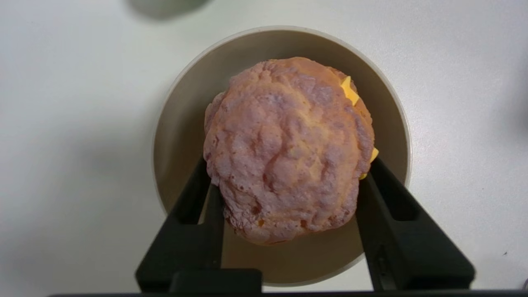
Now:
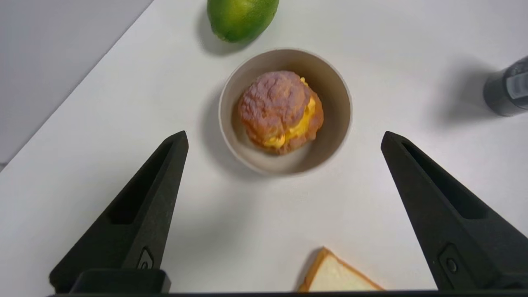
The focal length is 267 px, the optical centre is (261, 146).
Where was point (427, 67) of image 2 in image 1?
[488, 48]
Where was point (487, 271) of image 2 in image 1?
on the gripper
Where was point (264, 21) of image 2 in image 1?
out of view
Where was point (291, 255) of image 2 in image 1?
out of view
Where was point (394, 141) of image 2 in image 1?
on the gripper
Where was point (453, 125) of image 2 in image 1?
[524, 139]
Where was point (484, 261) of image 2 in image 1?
on the gripper
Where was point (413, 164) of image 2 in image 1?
on the gripper
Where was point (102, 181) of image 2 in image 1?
out of view
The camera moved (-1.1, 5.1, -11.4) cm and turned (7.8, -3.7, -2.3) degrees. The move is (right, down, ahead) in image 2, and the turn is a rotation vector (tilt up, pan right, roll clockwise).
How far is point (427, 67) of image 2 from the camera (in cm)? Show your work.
Match in image 1: (488, 48)
Lens distortion: small
Without the rotation = (488, 48) rotated by (-7.8, 3.7, 2.3) degrees = (513, 93)
Shift in x = 513 − 427 = 86 px
Pixels from centre = 513 − 261 = 252 px
Depth = (focal length × move right − pixels from centre × move ahead) ÷ shift = (267 × (-1.1) − 252 × (-11.4)) ÷ 86 = (-293.7 − (-2872.8)) ÷ 86 = 2579.1 ÷ 86 = 30.0 cm
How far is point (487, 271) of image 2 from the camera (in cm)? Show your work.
Match in image 1: it moves with the camera, so can't triangulate
Estimated depth ≈ 6.3 cm
